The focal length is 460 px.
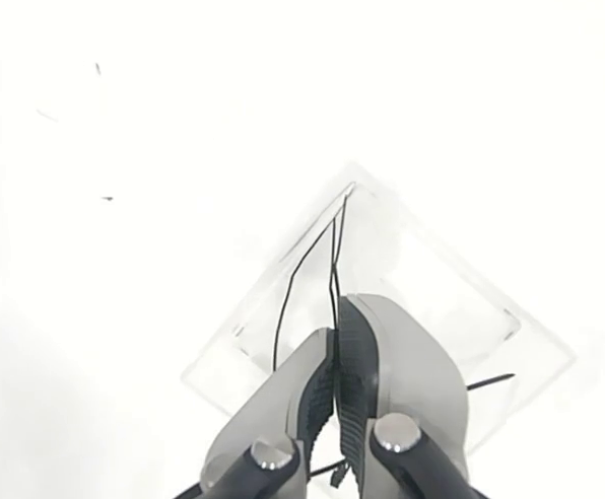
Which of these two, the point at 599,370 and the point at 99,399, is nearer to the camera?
the point at 599,370

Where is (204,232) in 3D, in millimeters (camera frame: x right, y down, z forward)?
(-39, -4, 190)

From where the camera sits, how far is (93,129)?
7.64 inches

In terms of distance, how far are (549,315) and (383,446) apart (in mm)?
122

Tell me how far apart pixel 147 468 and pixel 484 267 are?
176 millimetres

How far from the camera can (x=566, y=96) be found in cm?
16.4

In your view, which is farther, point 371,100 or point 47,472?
point 47,472

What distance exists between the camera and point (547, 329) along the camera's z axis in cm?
16.9

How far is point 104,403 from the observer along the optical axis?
204 millimetres

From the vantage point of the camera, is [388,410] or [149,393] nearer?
[388,410]

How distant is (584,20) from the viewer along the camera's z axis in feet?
0.53

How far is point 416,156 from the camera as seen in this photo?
174 mm

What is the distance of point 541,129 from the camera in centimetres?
16.6

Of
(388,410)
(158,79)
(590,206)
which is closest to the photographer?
(388,410)

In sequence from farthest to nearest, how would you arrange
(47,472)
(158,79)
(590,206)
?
(47,472)
(158,79)
(590,206)

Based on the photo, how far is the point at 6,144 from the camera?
201mm

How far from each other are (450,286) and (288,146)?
0.08 metres

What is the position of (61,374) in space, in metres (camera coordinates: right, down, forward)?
(-0.109, 0.059, 0.206)

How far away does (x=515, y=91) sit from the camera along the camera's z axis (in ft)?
0.55

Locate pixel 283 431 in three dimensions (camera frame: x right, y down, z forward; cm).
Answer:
(-0.4, 3.8, 8.9)

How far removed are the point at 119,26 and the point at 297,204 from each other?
0.301ft

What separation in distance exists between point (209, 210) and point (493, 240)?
11.2 cm

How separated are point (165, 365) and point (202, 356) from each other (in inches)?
0.70
